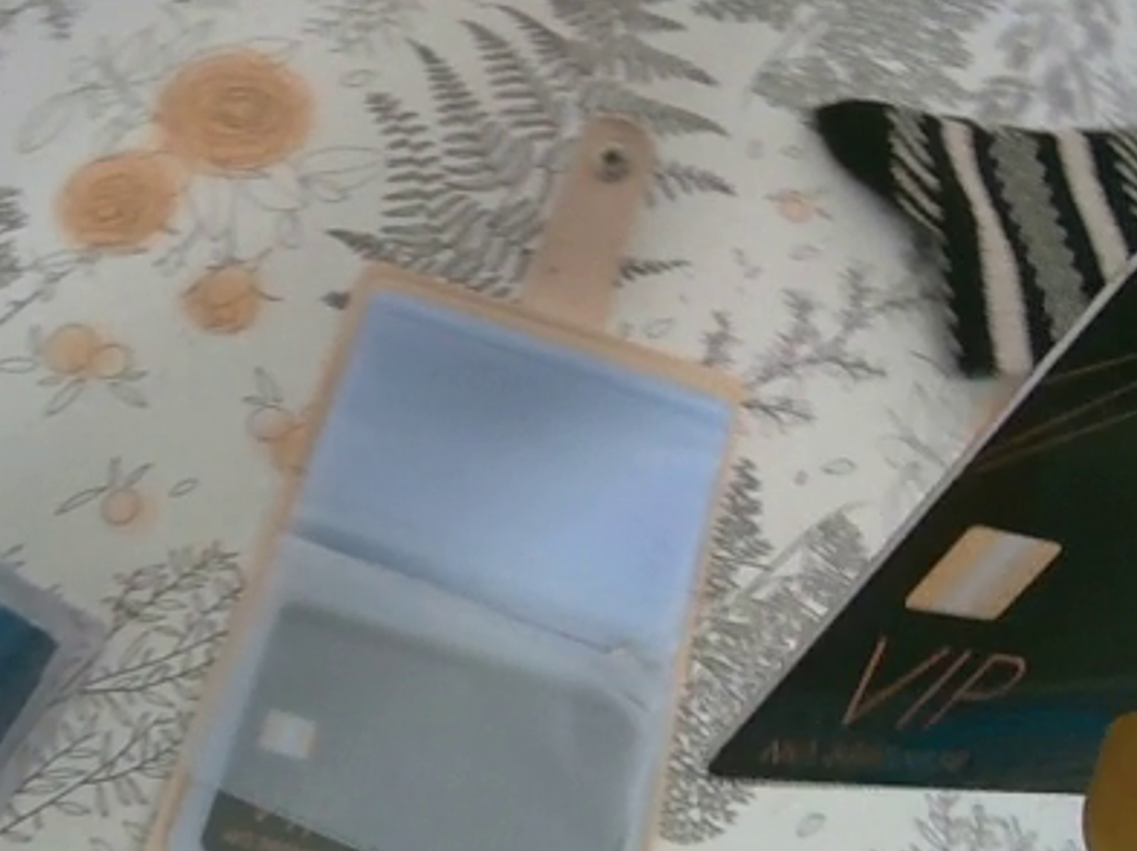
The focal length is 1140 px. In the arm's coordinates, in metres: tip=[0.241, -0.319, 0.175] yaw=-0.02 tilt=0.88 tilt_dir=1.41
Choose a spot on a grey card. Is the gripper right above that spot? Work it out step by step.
Grey card: pixel (426, 803)
Spot straight below the gripper: (398, 836)
Error right in the image ≈ 0.005 m
Error up in the image ≈ 0.006 m
Image right, in the arm's axes = (cos(yaw), sin(yaw)) = (cos(-0.02), sin(-0.02)) = (1.000, -0.020)
Image up, in the arm's axes = (-sin(yaw), cos(yaw)) = (0.020, 1.000)
Move = error right · image right + error up · image up = 0.005 · (1.000, -0.020) + 0.006 · (0.020, 1.000) = (0.005, 0.006) m
New position = tip + move = (0.241, -0.319) + (0.005, 0.006) = (0.246, -0.313) m
Distance to move = √(0.005² + 0.006²) = 0.008 m
Lined up (within 0.02 m)? 0.008 < 0.02, so yes
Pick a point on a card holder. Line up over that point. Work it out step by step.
Card holder: pixel (455, 672)
Spot straight below the gripper: (398, 836)
Error right in the image ≈ 0.011 m
Error up in the image ≈ 0.033 m
Image right, in the arm's axes = (cos(yaw), sin(yaw)) = (cos(-0.02), sin(-0.02)) = (1.000, -0.020)
Image up, in the arm's axes = (-sin(yaw), cos(yaw)) = (0.020, 1.000)
Move = error right · image right + error up · image up = 0.011 · (1.000, -0.020) + 0.033 · (0.020, 1.000) = (0.012, 0.033) m
New position = tip + move = (0.241, -0.319) + (0.012, 0.033) = (0.253, -0.286) m
Distance to move = √(0.012² + 0.033²) = 0.035 m
Already lined up (within 0.02 m)? 0.035 ≥ 0.02, so no
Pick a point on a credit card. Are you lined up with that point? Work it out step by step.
Credit card: pixel (1092, 586)
Spot straight below the gripper: (398, 836)
Error right in the image ≈ 0.044 m
Error up in the image ≈ 0.013 m
Image right, in the arm's axes = (cos(yaw), sin(yaw)) = (cos(-0.02), sin(-0.02)) = (1.000, -0.020)
Image up, in the arm's axes = (-sin(yaw), cos(yaw)) = (0.020, 1.000)
Move = error right · image right + error up · image up = 0.044 · (1.000, -0.020) + 0.013 · (0.020, 1.000) = (0.044, 0.012) m
New position = tip + move = (0.241, -0.319) + (0.044, 0.012) = (0.285, -0.307) m
Distance to move = √(0.044² + 0.012²) = 0.046 m
Lined up (within 0.02 m)? 0.046 ≥ 0.02, so no
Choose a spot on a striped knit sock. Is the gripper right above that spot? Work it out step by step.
Striped knit sock: pixel (1063, 209)
Spot straight below the gripper: (398, 836)
Error right in the image ≈ 0.187 m
Error up in the image ≈ 0.166 m
Image right, in the arm's axes = (cos(yaw), sin(yaw)) = (cos(-0.02), sin(-0.02)) = (1.000, -0.020)
Image up, in the arm's axes = (-sin(yaw), cos(yaw)) = (0.020, 1.000)
Move = error right · image right + error up · image up = 0.187 · (1.000, -0.020) + 0.166 · (0.020, 1.000) = (0.190, 0.162) m
New position = tip + move = (0.241, -0.319) + (0.190, 0.162) = (0.431, -0.157) m
Distance to move = √(0.190² + 0.162²) = 0.250 m
Lined up (within 0.02 m)? 0.250 ≥ 0.02, so no
